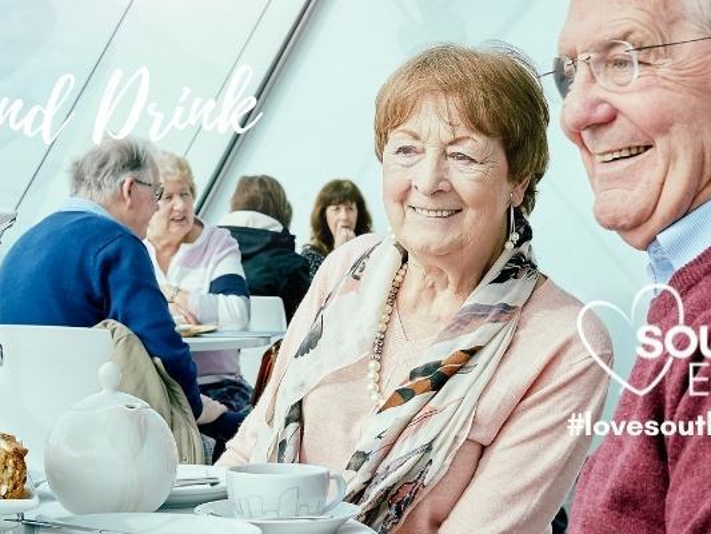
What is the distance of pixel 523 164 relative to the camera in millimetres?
2086

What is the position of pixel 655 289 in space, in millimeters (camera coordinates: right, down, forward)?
(272, 20, 1165)

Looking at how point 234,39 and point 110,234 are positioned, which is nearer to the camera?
point 110,234

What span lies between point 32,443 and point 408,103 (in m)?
1.15

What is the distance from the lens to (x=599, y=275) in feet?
26.0

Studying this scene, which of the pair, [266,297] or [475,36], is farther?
[475,36]

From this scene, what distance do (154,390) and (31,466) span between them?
107 cm

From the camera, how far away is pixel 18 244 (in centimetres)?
356

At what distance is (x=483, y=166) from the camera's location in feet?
6.73

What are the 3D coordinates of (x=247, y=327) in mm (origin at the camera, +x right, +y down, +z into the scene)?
(-410, 230, 4858)

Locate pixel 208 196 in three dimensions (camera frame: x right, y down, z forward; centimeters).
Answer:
(-111, -53, 971)

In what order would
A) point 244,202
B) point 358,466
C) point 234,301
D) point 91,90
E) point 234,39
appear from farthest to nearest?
1. point 234,39
2. point 91,90
3. point 244,202
4. point 234,301
5. point 358,466

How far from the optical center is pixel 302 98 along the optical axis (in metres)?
9.47

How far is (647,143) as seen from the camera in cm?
120

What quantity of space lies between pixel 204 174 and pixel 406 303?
24.8ft

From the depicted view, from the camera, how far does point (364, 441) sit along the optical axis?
6.44 ft

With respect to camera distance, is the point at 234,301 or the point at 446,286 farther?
the point at 234,301

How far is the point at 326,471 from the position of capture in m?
1.54

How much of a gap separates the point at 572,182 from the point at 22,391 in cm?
566

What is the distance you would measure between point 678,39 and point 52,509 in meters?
0.96

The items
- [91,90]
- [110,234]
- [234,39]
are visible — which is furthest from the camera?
[234,39]

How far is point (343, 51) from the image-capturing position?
9312mm

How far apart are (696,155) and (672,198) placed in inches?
2.0
